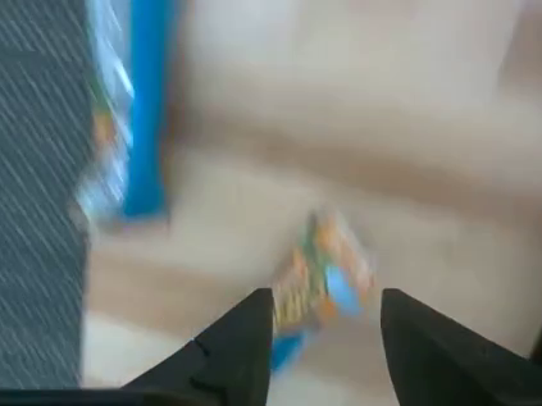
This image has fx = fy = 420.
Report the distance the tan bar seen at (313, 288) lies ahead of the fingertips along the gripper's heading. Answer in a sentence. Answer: To be level with the tan bar seen at (313, 288), the gripper must still advance 6.5 centimetres.
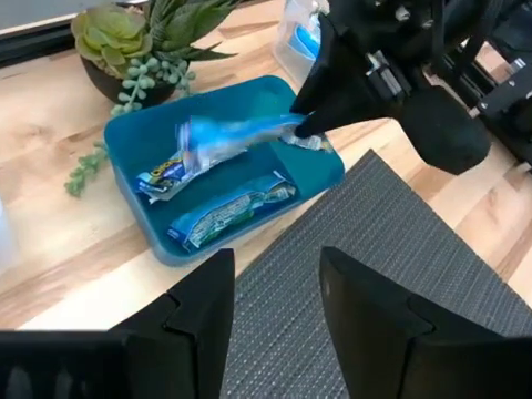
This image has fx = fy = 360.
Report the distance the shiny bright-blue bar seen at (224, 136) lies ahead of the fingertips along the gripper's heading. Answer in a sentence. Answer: To be level with the shiny bright-blue bar seen at (224, 136), the gripper must still advance 17.5 centimetres.
